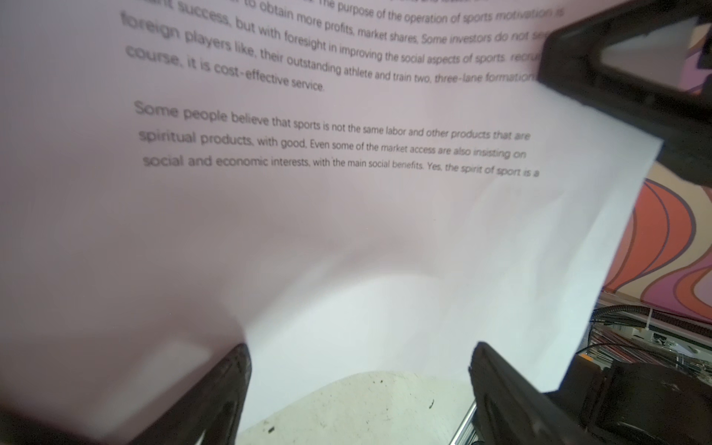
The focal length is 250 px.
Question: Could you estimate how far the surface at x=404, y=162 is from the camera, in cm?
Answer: Close to 10.6 cm.

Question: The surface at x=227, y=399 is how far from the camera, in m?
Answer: 0.083 m, roughly.

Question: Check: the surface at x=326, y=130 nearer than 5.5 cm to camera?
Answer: No

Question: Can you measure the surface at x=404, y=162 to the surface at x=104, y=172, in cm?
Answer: Approximately 9.8 cm.

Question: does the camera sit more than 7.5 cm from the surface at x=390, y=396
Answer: Yes

